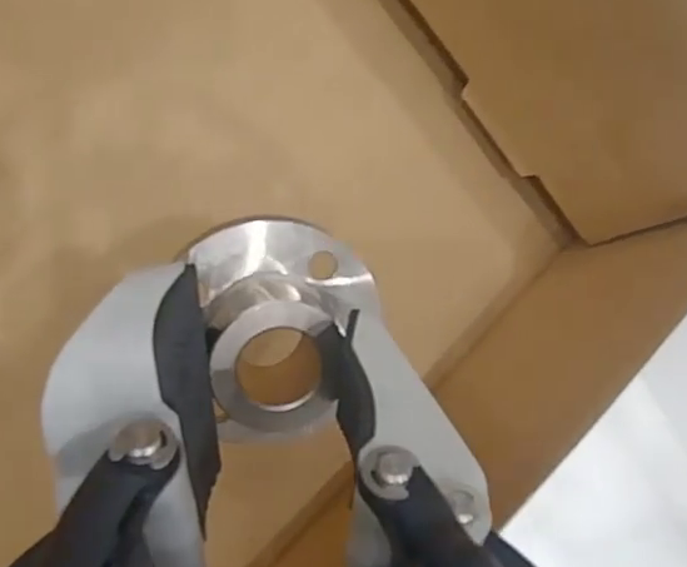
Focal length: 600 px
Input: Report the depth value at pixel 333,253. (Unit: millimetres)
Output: Close to 145 mm.
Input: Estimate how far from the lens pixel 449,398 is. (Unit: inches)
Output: I'd say 8.2 in.
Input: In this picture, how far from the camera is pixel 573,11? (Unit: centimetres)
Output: 18.0 cm.
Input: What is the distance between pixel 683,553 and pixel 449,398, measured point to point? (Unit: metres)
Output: 0.166 m or so.
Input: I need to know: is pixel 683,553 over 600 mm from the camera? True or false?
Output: false
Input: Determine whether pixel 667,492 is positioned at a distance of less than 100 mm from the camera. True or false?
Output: false
